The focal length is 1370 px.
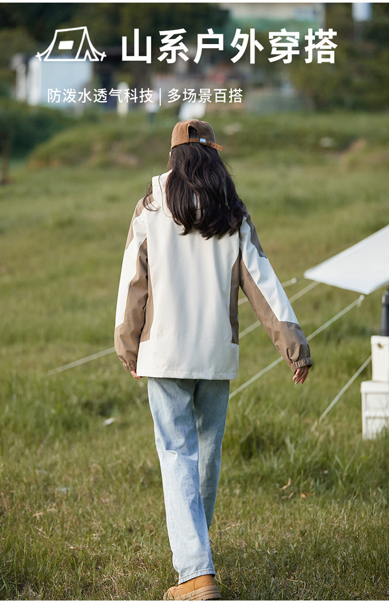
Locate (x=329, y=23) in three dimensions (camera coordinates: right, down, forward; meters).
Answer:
(7.23, -14.81, 73.06)

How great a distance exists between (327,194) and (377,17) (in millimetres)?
47470

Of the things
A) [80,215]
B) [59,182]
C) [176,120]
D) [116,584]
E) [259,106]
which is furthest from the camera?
[259,106]

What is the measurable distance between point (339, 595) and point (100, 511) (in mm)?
1887

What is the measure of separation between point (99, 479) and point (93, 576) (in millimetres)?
2166

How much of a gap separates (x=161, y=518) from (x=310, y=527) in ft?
2.59

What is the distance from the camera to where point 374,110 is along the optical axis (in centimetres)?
6750

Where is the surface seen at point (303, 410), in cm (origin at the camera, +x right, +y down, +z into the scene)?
(74, 75, 934)

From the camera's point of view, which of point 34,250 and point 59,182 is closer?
point 34,250

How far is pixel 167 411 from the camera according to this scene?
486cm

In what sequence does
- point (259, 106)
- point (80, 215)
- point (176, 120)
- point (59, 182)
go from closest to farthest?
point (80, 215), point (59, 182), point (176, 120), point (259, 106)

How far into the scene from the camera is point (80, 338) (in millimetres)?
13703

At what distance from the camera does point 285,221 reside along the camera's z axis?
23.1 metres

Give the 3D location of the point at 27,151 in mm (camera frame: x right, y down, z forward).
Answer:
(-7156, -6388, 58625)

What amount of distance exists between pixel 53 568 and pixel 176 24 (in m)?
76.1

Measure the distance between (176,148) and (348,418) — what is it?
431cm

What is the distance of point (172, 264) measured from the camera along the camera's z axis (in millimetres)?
4883

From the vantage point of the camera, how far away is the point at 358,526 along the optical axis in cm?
584

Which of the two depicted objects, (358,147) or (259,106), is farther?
(259,106)

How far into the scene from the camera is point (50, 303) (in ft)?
54.2

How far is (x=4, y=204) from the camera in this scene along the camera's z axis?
30.4 meters

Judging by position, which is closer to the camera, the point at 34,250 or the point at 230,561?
the point at 230,561

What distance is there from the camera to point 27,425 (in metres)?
9.05
